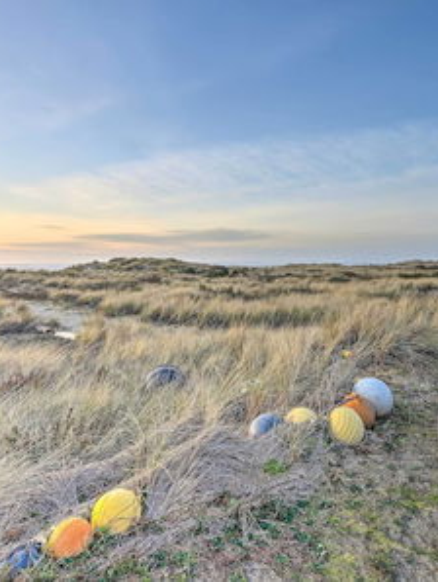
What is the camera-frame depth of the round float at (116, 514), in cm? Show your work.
Edge pixels: (90, 510), (142, 510)
Actual size across the line of sight ≈ 29.0 cm
Apparent size = 142 - 90 = 52 px
Focal length ≈ 410 px
Depth = focal length × actual size / apparent size = 410 × 29.0 / 52 = 228.7 cm
